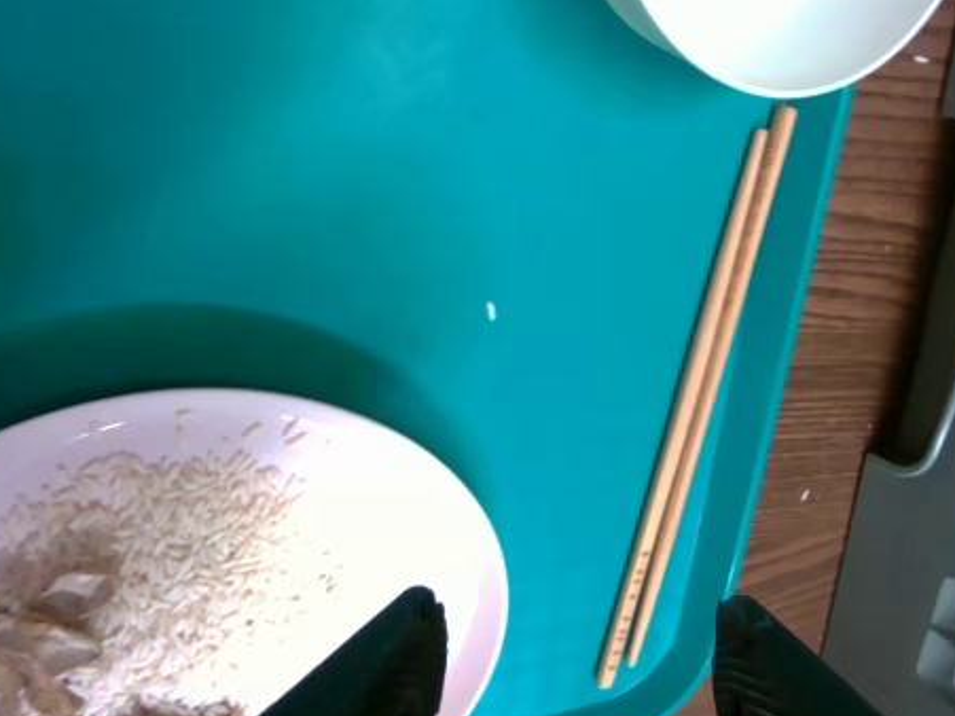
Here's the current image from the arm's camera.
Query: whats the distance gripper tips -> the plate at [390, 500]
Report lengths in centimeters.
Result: about 14.3cm
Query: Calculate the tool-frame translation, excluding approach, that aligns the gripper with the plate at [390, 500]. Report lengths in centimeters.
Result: left: 6.2cm and down: 6.2cm
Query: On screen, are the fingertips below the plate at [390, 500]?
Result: yes
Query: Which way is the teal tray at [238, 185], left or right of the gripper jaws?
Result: left
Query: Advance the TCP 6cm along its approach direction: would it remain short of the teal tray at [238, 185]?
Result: yes
